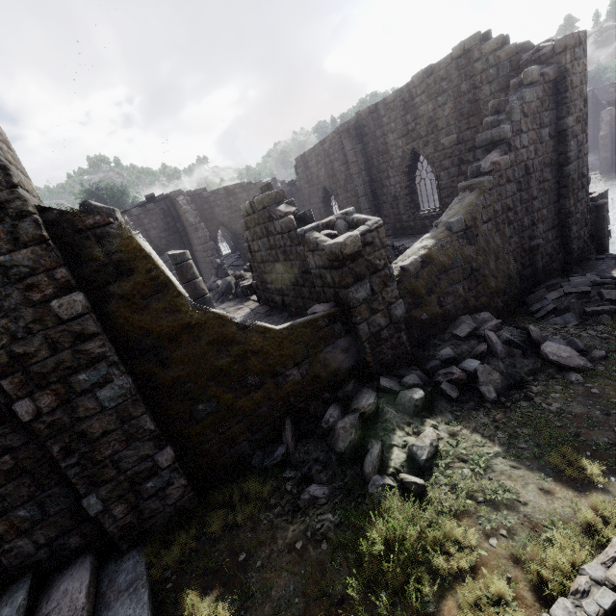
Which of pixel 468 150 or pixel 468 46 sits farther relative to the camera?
pixel 468 150

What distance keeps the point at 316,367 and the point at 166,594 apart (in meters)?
4.24

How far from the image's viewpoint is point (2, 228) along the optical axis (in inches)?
155

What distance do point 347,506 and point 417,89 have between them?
632 inches

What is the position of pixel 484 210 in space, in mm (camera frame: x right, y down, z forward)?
(5134, -2840, 8953)

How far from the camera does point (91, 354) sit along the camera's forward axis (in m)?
4.55

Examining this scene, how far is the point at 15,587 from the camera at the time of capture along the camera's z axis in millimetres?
4586

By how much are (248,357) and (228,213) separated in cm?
2108

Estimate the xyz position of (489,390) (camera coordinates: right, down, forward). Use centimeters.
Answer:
(375, 170, 637)

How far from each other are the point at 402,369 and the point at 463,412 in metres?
1.66

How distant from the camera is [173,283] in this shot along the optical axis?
5262mm

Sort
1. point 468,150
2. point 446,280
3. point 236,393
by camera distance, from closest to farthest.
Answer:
point 236,393 → point 446,280 → point 468,150

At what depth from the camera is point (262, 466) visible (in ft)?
20.4

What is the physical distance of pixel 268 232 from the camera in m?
9.55

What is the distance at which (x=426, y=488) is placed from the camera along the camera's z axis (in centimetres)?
475

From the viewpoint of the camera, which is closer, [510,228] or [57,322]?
[57,322]

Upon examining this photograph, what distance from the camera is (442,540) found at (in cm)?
407

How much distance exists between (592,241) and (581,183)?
9.56 feet

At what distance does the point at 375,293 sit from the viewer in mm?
6852

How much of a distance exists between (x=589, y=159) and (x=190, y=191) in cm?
4357

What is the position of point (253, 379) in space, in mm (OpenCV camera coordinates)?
(-1082, 1427, 6129)

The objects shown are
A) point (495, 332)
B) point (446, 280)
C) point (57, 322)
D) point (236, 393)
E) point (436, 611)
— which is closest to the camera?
point (436, 611)

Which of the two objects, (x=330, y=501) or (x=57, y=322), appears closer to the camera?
(x=57, y=322)
